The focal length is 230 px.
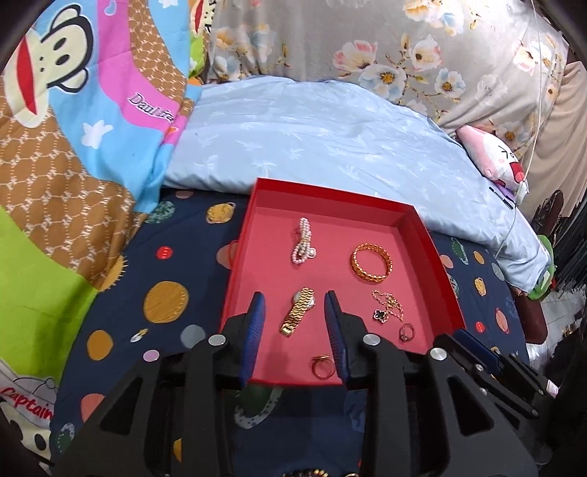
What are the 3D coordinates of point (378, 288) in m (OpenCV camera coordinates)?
(0.103, 0.061, 0.258)

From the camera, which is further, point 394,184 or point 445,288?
point 394,184

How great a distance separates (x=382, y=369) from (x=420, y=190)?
41.9 centimetres

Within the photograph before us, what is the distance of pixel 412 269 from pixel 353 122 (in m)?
0.50

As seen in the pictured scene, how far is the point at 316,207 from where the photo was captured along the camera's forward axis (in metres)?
0.32

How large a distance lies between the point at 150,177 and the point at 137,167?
0.03 meters

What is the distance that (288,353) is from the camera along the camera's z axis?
7.45 inches

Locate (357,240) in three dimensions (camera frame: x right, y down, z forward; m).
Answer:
(0.089, 0.003, 0.307)

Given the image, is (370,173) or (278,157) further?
(370,173)

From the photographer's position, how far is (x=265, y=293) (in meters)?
0.23

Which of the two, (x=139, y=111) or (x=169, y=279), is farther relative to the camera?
(x=139, y=111)

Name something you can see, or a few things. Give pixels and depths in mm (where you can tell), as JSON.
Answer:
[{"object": "gold bangle", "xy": [371, 263]}, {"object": "clover-pendant chain", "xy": [387, 310]}, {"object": "gold watch", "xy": [299, 311], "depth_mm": 215}, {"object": "silver ring", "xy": [406, 332]}, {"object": "gold ring", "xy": [323, 365]}, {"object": "tray", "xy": [433, 253], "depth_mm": 254}]

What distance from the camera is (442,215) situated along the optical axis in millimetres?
346

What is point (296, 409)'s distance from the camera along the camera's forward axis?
0.497ft

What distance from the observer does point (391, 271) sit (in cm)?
27.3

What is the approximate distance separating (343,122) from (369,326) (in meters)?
0.56

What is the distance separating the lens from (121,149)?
0.797 feet

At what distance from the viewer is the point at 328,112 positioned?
63.6 centimetres
